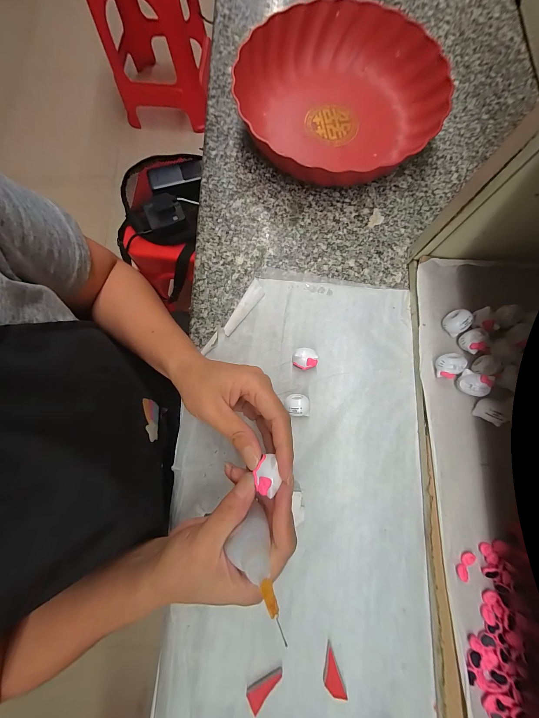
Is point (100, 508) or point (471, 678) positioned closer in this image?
point (100, 508)

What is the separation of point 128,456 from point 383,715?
0.307 m

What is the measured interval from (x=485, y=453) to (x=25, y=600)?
38.5 cm

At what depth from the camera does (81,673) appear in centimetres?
106.8

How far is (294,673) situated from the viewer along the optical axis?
219 millimetres

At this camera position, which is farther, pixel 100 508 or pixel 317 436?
pixel 317 436

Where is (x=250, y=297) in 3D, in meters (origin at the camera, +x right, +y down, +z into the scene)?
(-0.021, -0.068, 0.281)

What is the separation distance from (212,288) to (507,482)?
349 millimetres

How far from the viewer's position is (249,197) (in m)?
0.318

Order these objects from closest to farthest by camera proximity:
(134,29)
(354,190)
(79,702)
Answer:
(354,190) → (79,702) → (134,29)

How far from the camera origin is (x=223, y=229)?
30.8 centimetres

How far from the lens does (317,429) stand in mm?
259

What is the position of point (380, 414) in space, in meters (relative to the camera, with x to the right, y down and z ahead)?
(0.114, 0.057, 0.262)

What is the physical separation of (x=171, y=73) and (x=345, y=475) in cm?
215.6

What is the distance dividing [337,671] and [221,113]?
2.052 feet

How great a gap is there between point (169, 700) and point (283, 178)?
0.542 meters

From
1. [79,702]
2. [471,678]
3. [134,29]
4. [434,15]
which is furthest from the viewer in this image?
[134,29]

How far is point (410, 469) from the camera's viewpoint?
25.3 centimetres

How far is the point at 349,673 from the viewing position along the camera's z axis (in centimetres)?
22.0

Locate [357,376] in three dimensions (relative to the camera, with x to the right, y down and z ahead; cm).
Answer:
(9.3, 1.8, 27.0)

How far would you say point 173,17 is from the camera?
1.231 meters

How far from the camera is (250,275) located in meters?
0.297

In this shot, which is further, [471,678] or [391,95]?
[391,95]
